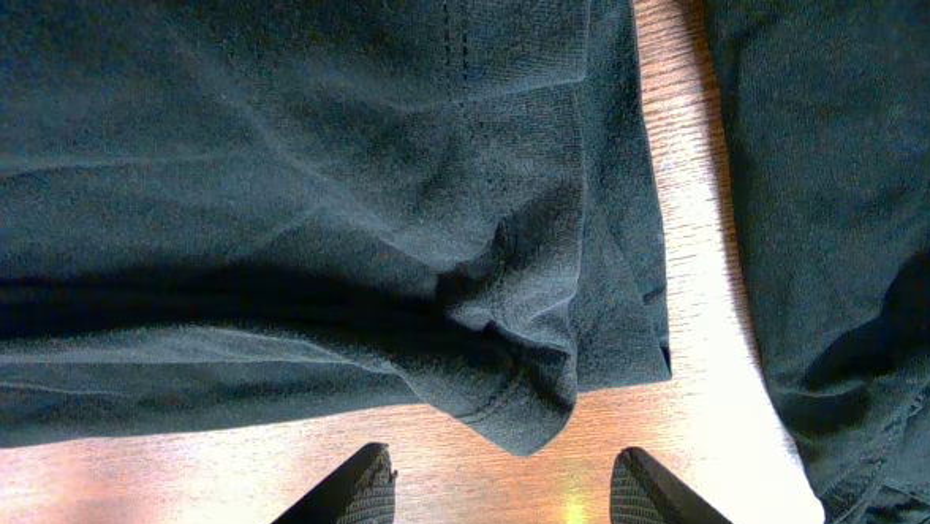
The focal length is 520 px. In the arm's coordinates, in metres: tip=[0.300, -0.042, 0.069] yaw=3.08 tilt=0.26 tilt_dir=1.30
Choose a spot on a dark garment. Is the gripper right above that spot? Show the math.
Dark garment: at (255, 160)
Where the gripper would land: (513, 292)
Offset right in the picture ≈ -0.070 m
Offset up in the picture ≈ 0.027 m
Picture right, in the arm's axes = (cos(yaw), sin(yaw)) = (cos(3.08), sin(3.08)) = (-0.998, 0.062)
Picture up, in the arm's axes = (-sin(yaw), cos(yaw)) = (-0.062, -0.998)
Move = offset right · picture right + offset up · picture up = -0.070 · (-0.998, 0.062) + 0.027 · (-0.062, -0.998) = (0.068, -0.031) m
Goal = tip + move = (0.300, -0.042) + (0.068, -0.031) = (0.368, -0.073) m
Length of the move = √(0.068² + (-0.031)²) = 0.075 m
Lined up (within 0.02 m)? 0.075 ≥ 0.02, so no
